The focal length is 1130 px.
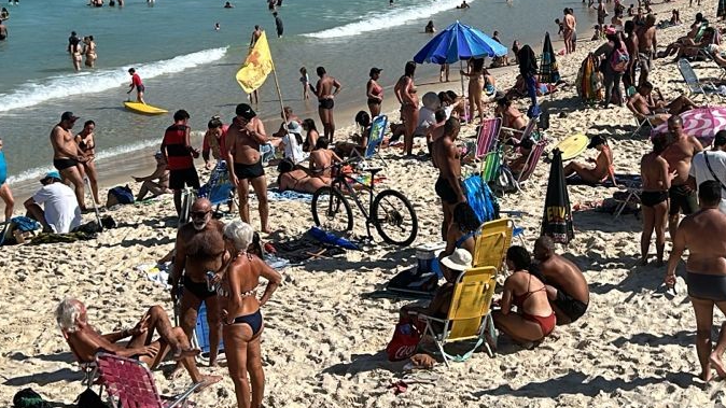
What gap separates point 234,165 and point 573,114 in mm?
6737

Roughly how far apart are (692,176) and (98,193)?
8278mm

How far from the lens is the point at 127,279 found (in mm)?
9846

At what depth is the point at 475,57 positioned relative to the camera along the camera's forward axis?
50.1 ft

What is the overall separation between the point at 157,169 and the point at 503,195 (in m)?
3.89

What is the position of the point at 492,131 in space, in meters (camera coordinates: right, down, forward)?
(1.40, -0.77, 12.19)

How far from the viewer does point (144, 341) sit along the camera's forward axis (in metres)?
7.64

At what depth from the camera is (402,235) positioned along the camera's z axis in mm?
10170

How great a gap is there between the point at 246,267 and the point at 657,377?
97.2 inches

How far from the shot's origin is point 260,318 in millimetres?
6519

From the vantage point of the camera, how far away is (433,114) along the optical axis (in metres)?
13.8

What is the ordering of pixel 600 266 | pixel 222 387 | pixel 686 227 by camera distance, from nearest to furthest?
1. pixel 686 227
2. pixel 222 387
3. pixel 600 266

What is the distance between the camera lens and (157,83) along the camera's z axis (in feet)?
81.3

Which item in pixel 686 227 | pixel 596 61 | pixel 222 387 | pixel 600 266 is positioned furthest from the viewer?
pixel 596 61

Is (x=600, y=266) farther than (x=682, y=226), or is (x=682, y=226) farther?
(x=600, y=266)

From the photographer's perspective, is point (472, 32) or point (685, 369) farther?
point (472, 32)

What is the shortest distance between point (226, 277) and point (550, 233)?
3516 millimetres

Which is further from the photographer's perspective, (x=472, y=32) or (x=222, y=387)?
(x=472, y=32)

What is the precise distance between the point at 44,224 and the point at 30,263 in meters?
0.83

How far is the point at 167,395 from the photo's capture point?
724 cm

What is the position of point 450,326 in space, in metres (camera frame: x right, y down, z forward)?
(0.57, 0.78, 7.34)

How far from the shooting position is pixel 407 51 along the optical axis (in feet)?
91.2

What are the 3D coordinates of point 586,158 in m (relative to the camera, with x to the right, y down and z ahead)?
(2.39, -0.47, 11.98)
